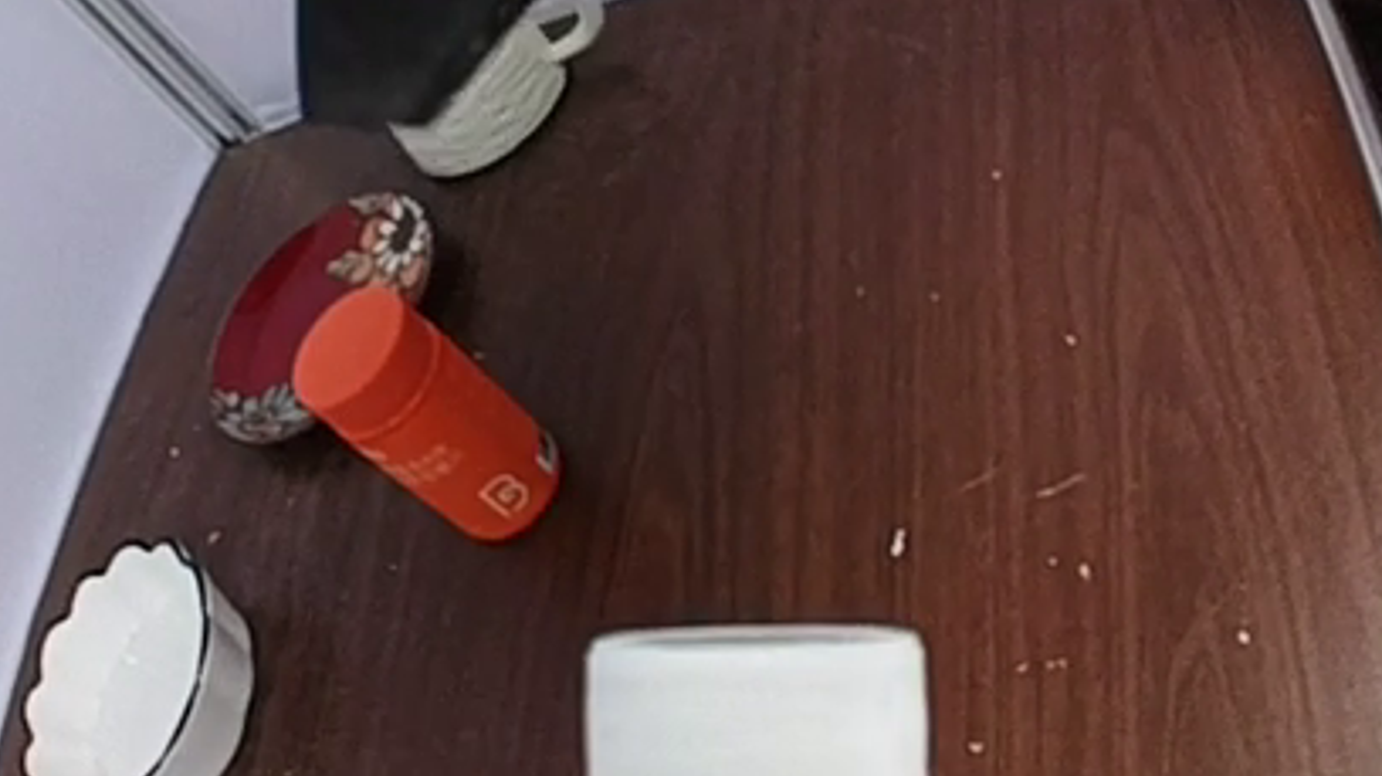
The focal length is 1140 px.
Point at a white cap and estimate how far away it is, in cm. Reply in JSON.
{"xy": [726, 730], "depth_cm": 7.4}
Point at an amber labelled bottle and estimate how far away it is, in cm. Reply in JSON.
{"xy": [377, 374], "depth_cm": 36.9}
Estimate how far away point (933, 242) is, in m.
0.439
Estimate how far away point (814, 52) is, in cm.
53.0
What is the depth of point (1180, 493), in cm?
34.5
